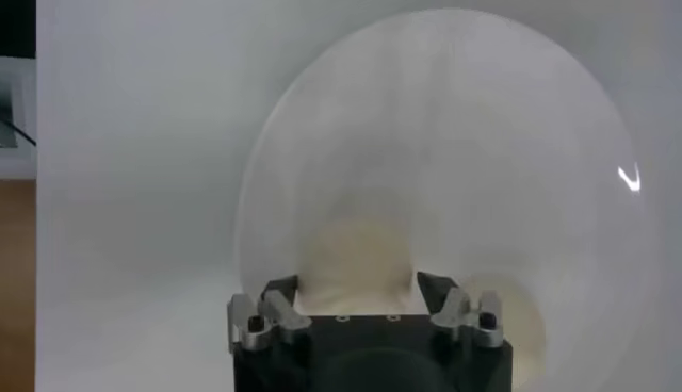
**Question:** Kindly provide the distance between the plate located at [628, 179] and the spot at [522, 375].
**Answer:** 17.4 cm.

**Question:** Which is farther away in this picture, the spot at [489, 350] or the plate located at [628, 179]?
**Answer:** The plate located at [628, 179].

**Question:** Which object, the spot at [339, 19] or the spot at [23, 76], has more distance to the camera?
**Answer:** The spot at [23, 76].

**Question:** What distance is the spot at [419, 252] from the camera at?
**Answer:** 25.6 cm.

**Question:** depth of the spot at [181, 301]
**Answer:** 23.1 cm.

